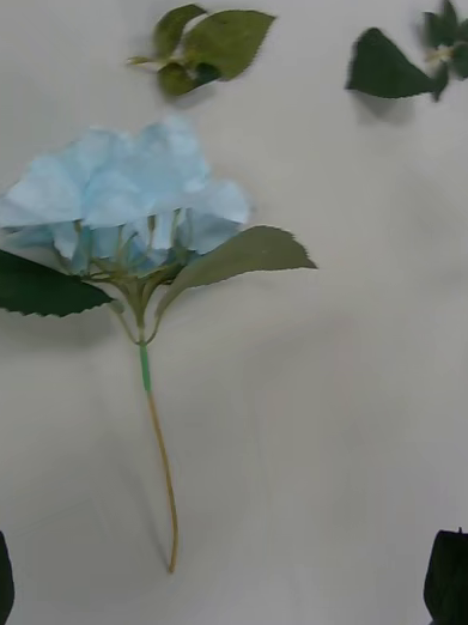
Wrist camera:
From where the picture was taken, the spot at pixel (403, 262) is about 50.1 cm away.
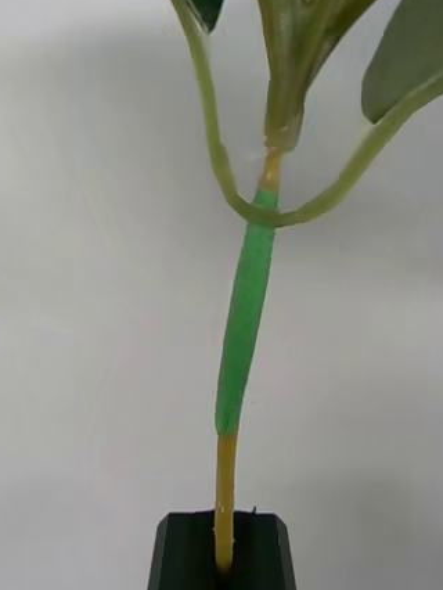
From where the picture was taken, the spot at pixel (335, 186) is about 17.2 cm away.
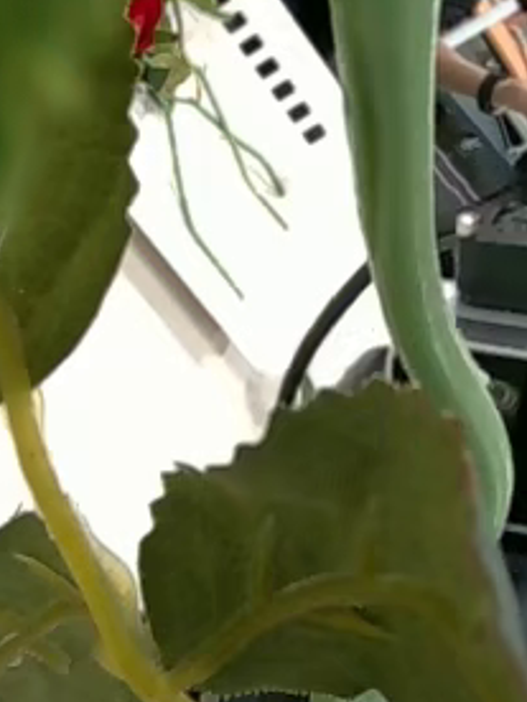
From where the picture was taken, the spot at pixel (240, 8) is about 84.9 cm away.
